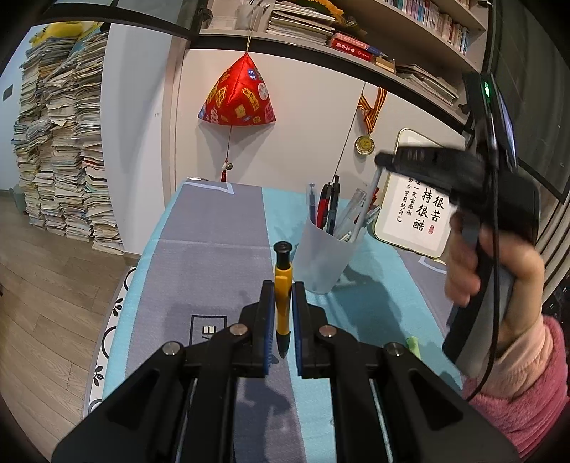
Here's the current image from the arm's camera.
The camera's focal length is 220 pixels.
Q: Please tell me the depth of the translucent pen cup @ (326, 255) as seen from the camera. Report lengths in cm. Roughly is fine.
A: 24
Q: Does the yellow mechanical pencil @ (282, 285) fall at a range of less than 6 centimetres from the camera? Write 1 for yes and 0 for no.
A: 0
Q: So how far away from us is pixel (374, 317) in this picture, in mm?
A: 264
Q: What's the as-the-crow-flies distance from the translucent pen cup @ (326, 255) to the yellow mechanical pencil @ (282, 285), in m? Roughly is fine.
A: 0.14
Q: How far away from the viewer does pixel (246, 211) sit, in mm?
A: 387
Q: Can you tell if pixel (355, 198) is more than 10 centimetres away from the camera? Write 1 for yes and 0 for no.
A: 1
